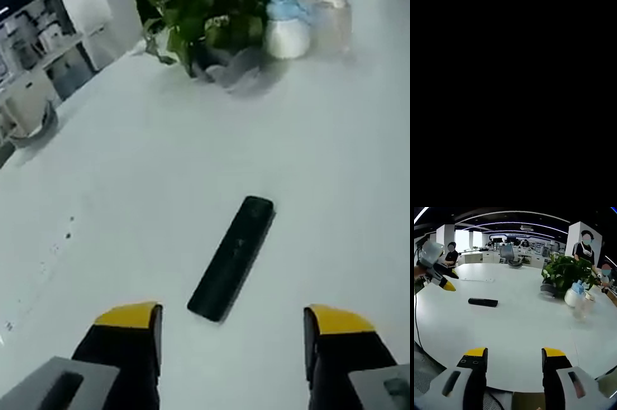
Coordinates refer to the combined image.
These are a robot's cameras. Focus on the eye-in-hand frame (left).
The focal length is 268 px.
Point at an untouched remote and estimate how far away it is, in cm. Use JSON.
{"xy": [232, 257], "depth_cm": 27.3}
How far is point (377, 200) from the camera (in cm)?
28.3
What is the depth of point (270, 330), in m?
0.22
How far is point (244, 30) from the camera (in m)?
0.49
